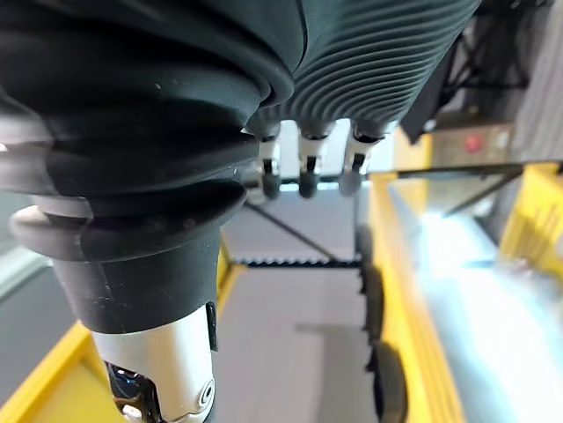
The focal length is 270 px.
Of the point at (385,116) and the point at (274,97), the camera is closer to the point at (274,97).
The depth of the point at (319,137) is thirteen centimetres.
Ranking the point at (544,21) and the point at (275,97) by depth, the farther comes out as the point at (544,21).
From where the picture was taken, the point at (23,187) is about five centimetres away.
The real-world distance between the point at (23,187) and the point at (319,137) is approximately eleven centimetres.
